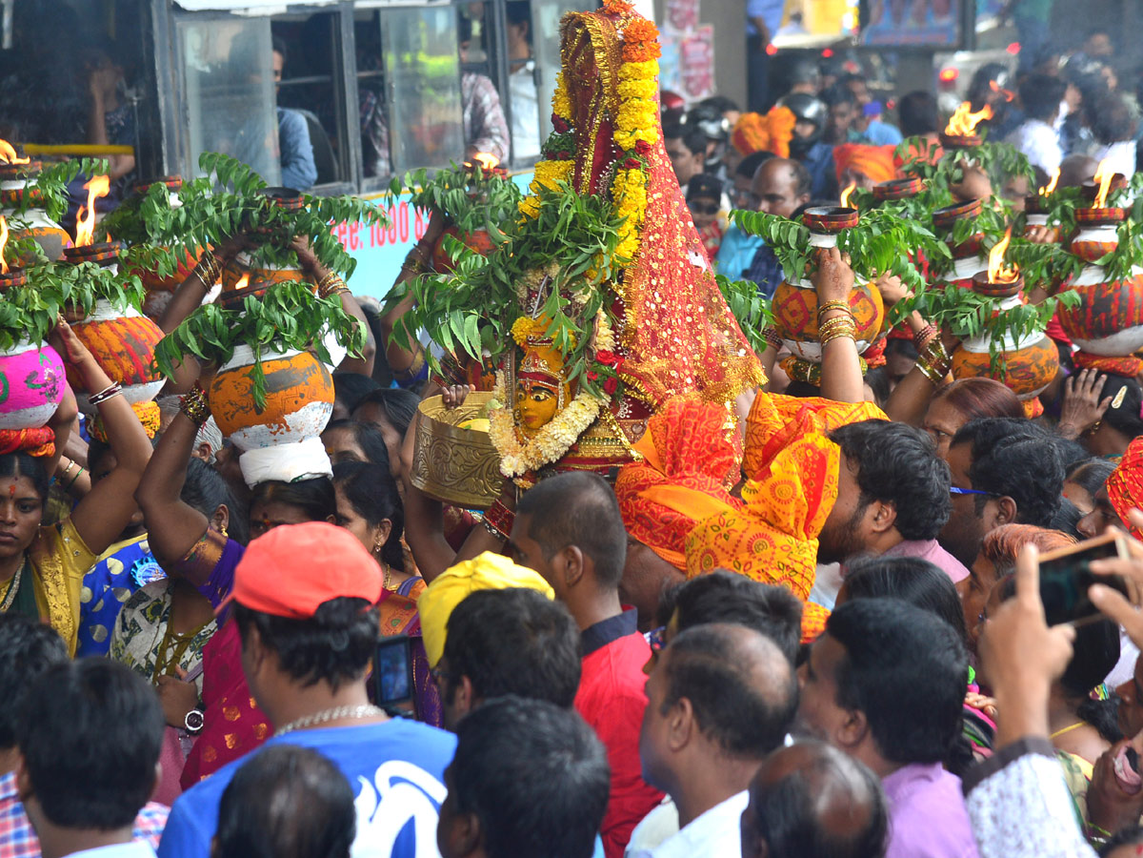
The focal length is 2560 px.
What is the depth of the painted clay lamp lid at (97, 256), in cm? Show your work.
Opposite edges: (64, 249), (118, 261)
Real size ≈ 18.0 cm
Size in pixels = √((118 − 64)² + (261 − 249)²) = 55 px
Depth = focal length × real size ÷ size in pixels = 2560 × 18.0 ÷ 55 = 837.8 cm
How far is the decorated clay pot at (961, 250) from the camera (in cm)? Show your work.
Opposite edges: (962, 201), (966, 288)
Real size ≈ 36.5 cm
Size in pixels = √((966 − 962)² + (288 − 201)²) = 87 px
Depth = focal length × real size ÷ size in pixels = 2560 × 36.5 ÷ 87 = 1074.0 cm
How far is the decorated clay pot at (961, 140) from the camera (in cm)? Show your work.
Opposite edges: (939, 139), (983, 141)
Real size ≈ 22.5 cm
Size in pixels = √((983 − 939)² + (141 − 139)²) = 44 px
Depth = focal length × real size ÷ size in pixels = 2560 × 22.5 ÷ 44 = 1309.1 cm
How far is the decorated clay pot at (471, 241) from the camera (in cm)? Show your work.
Opposite edges: (431, 265), (490, 236)
Real size ≈ 30.1 cm
Size in pixels = √((490 − 431)² + (265 − 236)²) = 66 px
Depth = focal length × real size ÷ size in pixels = 2560 × 30.1 ÷ 66 = 1167.5 cm
